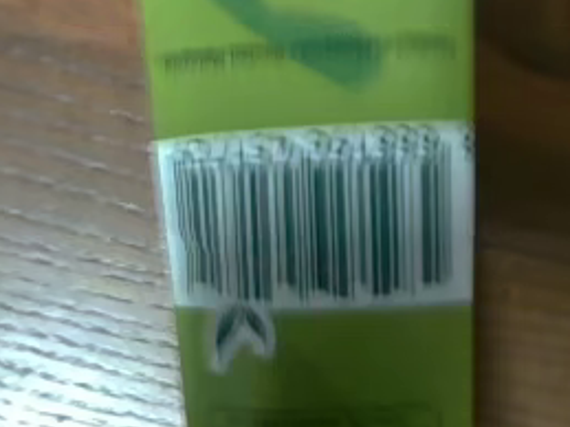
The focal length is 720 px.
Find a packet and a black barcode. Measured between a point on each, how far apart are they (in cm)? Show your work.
Packet: pixel (304, 3), depth ~ 7.8 cm
Black barcode: pixel (318, 214), depth ~ 8.2 cm
Difference in the image plane ~ 2.3 cm
Depth difference = 8.2 - 7.8 = 0.4 cm
Distance = sqrt(difference in the image plane**2 + depth difference**2) = sqrt(2.3**2 + 0.4**2) = 2.3 cm
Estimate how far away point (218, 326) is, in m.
0.084
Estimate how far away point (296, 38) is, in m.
0.078
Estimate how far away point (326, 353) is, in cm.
8.4
